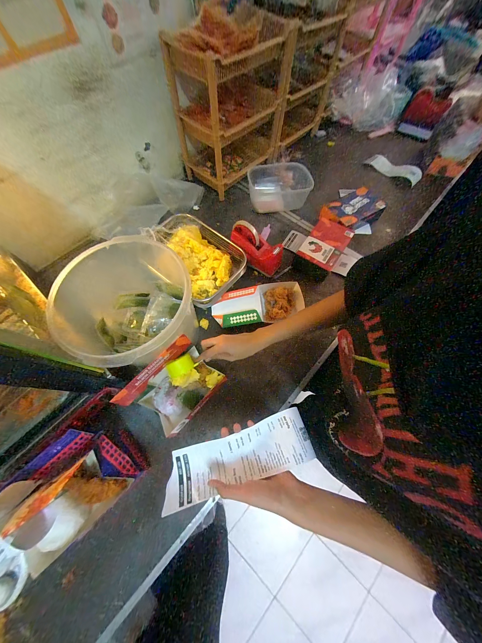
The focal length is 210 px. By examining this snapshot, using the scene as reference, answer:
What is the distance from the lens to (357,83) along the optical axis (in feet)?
3.011

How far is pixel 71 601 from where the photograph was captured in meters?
0.393

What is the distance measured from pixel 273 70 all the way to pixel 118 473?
3.742 ft

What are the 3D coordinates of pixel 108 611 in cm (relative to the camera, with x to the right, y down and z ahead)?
(-23.9, 52.2, 38.5)

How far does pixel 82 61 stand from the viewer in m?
0.473

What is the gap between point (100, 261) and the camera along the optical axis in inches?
19.78

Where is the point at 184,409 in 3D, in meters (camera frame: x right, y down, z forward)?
(-0.127, 0.197, 0.481)

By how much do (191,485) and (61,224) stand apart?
749 mm

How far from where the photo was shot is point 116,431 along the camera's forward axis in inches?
18.46

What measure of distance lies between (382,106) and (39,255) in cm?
137.5

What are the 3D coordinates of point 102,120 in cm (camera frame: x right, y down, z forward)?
(-36.6, -53.0, 56.4)

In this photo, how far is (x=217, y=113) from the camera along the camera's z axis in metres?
0.652

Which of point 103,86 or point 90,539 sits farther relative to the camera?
point 103,86

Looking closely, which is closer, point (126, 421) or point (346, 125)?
point (126, 421)

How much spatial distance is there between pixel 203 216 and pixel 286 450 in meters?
0.764

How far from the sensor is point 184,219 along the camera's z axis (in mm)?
658

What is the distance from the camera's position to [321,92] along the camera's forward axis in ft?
2.631

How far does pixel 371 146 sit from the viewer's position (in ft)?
2.990

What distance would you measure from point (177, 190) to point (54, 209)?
0.345 metres

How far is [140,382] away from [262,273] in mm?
443

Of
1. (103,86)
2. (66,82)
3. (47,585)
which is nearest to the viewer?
(47,585)

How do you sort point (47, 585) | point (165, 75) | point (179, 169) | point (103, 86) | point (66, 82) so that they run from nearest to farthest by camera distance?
point (47, 585) → point (66, 82) → point (103, 86) → point (165, 75) → point (179, 169)

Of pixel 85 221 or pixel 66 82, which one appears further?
pixel 85 221
